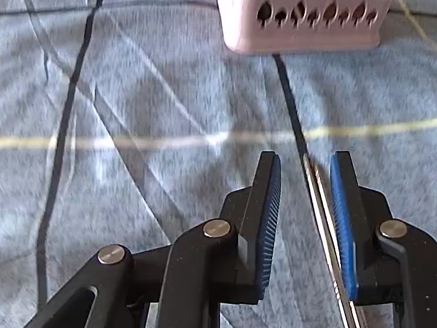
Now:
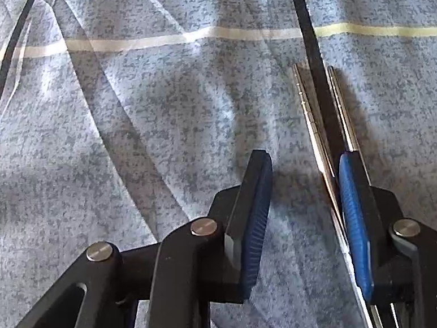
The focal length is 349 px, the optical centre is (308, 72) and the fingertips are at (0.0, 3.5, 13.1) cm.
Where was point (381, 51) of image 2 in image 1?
[353, 149]
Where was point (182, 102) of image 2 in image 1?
[211, 191]
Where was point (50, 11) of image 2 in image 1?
[91, 107]
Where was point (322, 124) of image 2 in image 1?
[311, 206]
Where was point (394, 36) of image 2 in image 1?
[364, 135]
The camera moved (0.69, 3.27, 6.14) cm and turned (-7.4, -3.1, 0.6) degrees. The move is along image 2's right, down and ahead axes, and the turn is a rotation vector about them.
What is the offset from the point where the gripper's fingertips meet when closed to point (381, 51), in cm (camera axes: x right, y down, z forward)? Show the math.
Match in image 1: (353, 149)
Lens distortion: small
Corrected for the turn = (353, 149) rotated by (7.4, 3.1, -0.6) degrees = (372, 103)
Shift in y = 103 − 51 = 52 px
Pixels from centre = 103 − 72 = 31 px
Depth = (focal length × move down − pixels from centre × move ahead) / shift = (349 × 3.27 − 31 × 6.14) / 52 = (1141.23 − 190.34) / 52 = 950.89 / 52 = 18.3 cm
Right of the camera = (x − centre x) × depth / focal length = (381 − 308) × 18.3 / 349 = 3.8 cm
Down from the camera = (y − centre y) × depth / focal length = (51 − 72) × 18.3 / 349 = -1.1 cm
From the fingertips = (right, down, depth) − fingertips = (3.8, -1.1, 18.3) − (0.0, 3.5, 13.1) = (3.8, -4.6, 5.2) cm
Would the fingertips close on that exact spot? no
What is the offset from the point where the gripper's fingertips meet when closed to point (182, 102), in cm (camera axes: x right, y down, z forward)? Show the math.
Match in image 1: (211, 191)
Lens distortion: noticeable, but triangulation still works here
Corrected for the turn = (211, 191) rotated by (7.4, 3.1, -0.6) degrees = (235, 142)
Shift in x = 235 − 182 = 53 px
Pixels from centre = 235 − 308 = -73 px
Depth = (focal length × move right − pixels from centre × move ahead) / shift = (349 × 0.69 − (-73) × 6.14) / 53 = (240.81 − (-448.22)) / 53 = 689.03 / 53 = 13.0 cm
Right of the camera ≈ -5.0 cm
Down from the camera ≈ 1.2 cm
From the fingertips = (right, down, depth) − fingertips = (-5.0, 1.2, 13.0) − (0.0, 3.5, 13.1) = (-5.0, -2.3, -0.1) cm
Would the fingertips close on that exact spot? no
